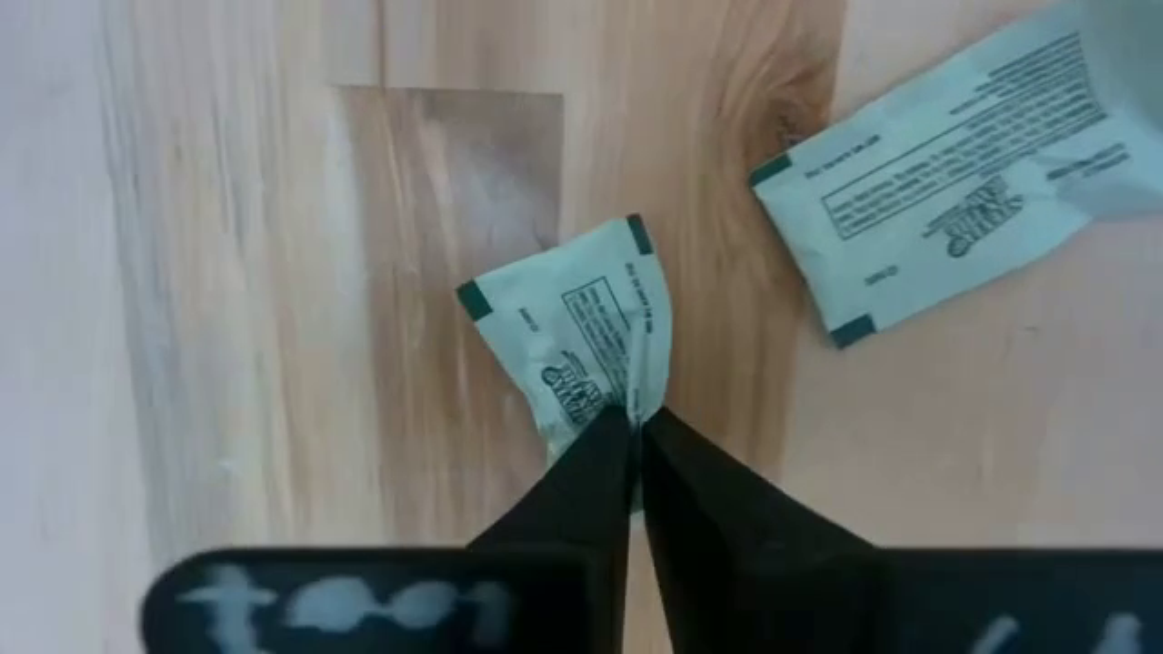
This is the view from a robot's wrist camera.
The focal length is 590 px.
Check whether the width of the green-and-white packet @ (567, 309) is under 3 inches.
Yep.
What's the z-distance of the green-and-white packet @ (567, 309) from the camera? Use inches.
3.9 inches.
